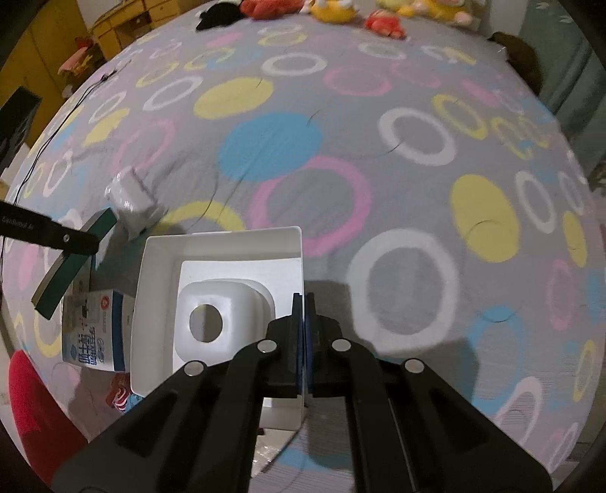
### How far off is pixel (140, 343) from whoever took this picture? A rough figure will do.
It's 114 millimeters away.

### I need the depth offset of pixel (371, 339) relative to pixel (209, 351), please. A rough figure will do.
The gap is 54 millimeters.

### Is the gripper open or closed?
Closed, or nearly so

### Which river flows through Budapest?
The Danube flows through Budapest.

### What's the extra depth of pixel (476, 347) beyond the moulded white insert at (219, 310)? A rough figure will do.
I'd say 36 millimeters.

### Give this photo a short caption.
Gripper over a bed with packaging

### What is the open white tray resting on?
A grey cloth with colourful circles

